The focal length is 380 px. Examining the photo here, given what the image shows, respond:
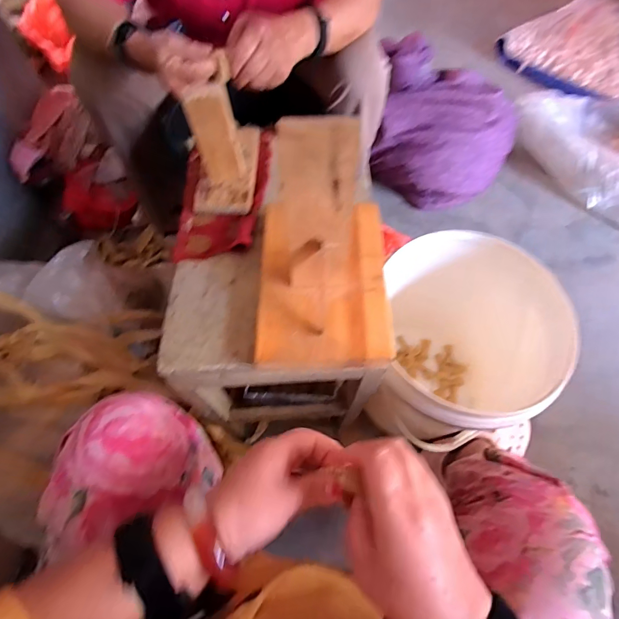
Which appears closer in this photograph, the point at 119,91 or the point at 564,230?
the point at 119,91

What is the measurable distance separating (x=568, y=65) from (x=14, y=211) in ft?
5.590

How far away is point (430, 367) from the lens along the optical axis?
89.5cm

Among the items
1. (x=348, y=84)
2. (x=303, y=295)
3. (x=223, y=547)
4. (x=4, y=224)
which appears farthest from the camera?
(x=4, y=224)

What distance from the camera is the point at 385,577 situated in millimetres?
245

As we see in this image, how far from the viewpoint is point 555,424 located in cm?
83.9

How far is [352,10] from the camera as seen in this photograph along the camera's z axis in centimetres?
62.4

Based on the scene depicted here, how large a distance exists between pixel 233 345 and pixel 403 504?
0.238 m

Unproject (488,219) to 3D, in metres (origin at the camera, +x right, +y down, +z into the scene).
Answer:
(0.522, -0.262, 1.119)

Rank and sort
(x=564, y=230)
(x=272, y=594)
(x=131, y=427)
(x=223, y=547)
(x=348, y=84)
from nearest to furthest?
1. (x=223, y=547)
2. (x=272, y=594)
3. (x=131, y=427)
4. (x=348, y=84)
5. (x=564, y=230)

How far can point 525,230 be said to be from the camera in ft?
3.519

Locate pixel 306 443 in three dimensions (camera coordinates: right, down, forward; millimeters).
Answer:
(-2, 114, 326)

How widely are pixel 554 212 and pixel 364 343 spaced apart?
105.6 cm

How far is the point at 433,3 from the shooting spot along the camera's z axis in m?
1.399

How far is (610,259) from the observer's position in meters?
1.053

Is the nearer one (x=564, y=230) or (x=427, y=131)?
(x=427, y=131)

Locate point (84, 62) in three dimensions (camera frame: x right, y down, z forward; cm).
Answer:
(-36.3, -39.8, 62.0)

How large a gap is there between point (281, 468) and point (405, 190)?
92.6cm

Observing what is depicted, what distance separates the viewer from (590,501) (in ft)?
2.522

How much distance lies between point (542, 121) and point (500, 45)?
555 mm

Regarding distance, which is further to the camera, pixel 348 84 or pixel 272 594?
pixel 348 84

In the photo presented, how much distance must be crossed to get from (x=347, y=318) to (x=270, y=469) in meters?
0.174

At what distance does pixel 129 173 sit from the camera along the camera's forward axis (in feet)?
2.746
